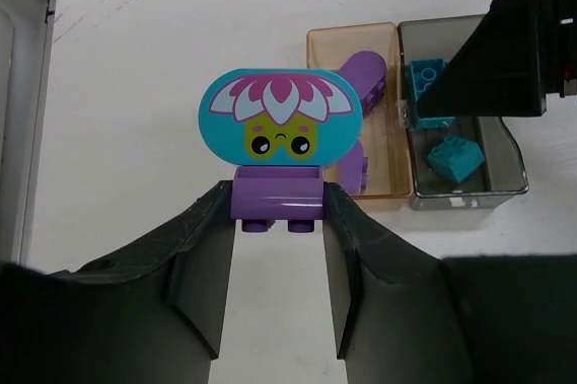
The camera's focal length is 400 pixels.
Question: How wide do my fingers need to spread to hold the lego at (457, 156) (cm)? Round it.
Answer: 4 cm

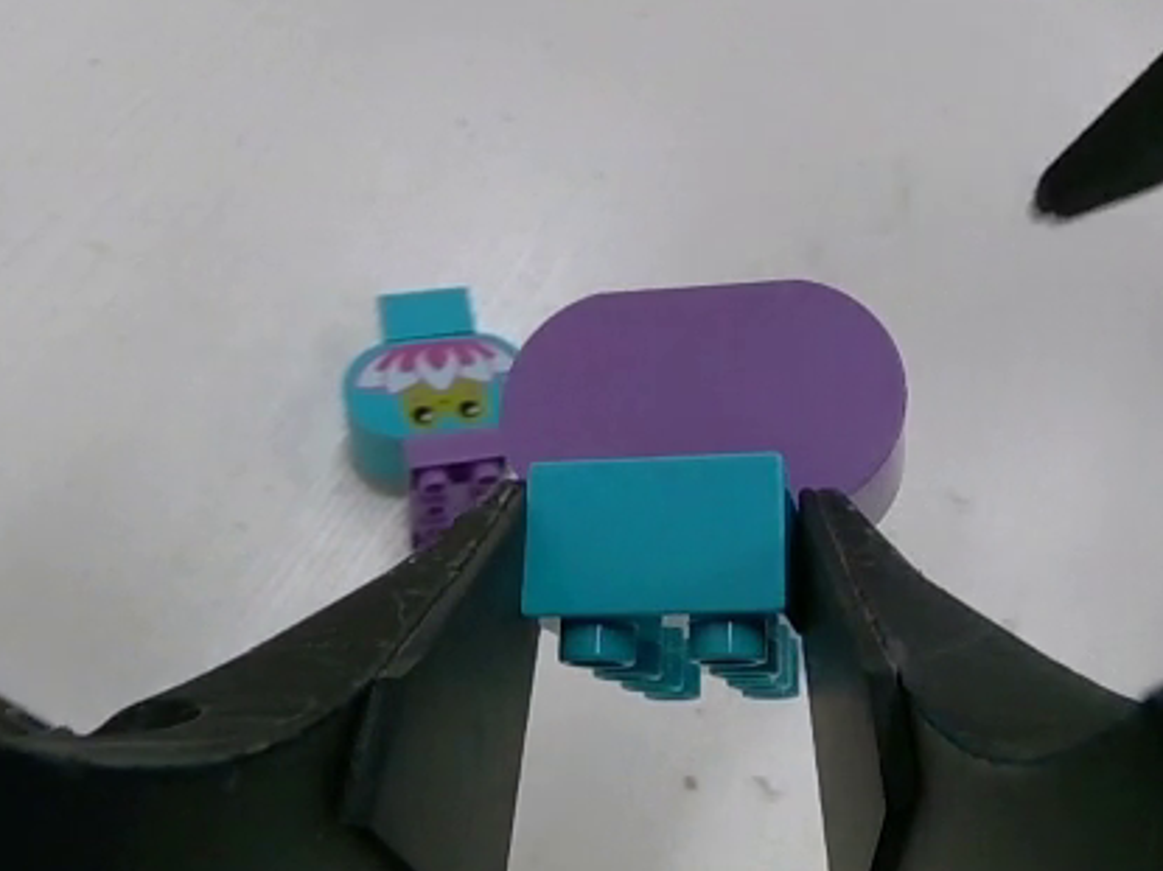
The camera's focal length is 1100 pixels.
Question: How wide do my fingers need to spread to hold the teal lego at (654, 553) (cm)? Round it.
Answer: 3 cm

